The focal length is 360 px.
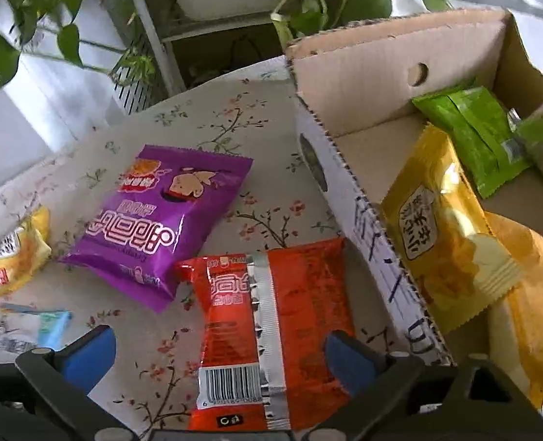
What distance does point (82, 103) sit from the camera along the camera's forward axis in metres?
0.350

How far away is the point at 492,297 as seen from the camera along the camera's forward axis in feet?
0.404

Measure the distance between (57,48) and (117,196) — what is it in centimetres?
22.8

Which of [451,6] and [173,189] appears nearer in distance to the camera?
[173,189]

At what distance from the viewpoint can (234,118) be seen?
289mm

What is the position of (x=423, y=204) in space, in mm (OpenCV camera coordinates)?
(71, -8, 157)

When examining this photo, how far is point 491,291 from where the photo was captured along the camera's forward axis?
0.124 m

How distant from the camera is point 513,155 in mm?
202

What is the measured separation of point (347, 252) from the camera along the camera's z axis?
18.8cm

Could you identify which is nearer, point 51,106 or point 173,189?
point 173,189

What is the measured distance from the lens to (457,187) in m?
0.141

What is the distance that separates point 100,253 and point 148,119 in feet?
0.527

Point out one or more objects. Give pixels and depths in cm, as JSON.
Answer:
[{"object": "purple packet", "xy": [154, 222], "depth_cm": 19.2}, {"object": "open cardboard box", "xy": [349, 179], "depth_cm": 15.9}, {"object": "orange-red packet", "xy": [280, 305], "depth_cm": 16.0}]

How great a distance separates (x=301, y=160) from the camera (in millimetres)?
250

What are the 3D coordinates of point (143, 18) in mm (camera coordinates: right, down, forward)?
(-168, -290, 430)

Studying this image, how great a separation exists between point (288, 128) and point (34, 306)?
229mm

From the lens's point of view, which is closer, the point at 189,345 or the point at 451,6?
the point at 189,345

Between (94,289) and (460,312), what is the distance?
21.0 cm
